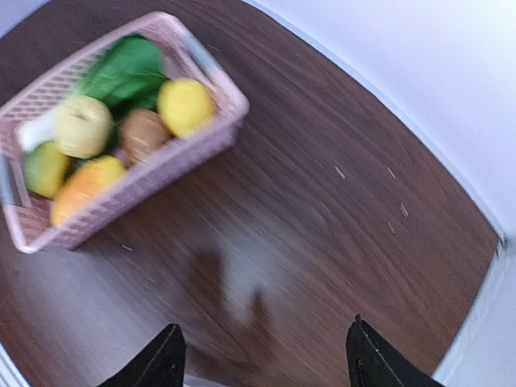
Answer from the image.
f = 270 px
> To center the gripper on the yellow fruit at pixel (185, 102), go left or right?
left
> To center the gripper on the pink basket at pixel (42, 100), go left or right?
left
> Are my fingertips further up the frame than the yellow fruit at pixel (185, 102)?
no
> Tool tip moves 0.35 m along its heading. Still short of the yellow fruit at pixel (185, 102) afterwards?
no
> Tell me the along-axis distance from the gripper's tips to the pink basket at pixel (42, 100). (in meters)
0.236 m
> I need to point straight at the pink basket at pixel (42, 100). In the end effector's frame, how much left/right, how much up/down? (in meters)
left: 0.300 m, up: 0.091 m
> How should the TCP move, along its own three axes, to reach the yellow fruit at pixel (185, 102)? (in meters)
left: 0.090 m, up: 0.062 m, forward: 0.248 m
